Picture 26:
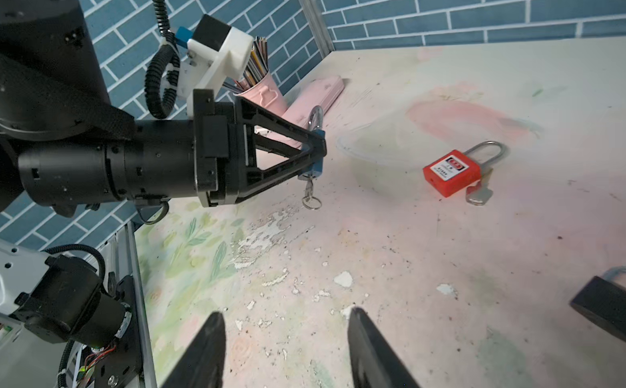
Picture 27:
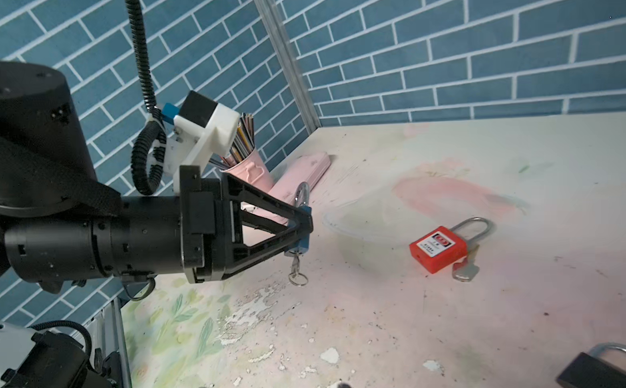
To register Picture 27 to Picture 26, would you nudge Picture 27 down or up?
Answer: up
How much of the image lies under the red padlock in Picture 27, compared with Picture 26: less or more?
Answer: less
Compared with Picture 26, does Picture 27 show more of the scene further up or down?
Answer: up
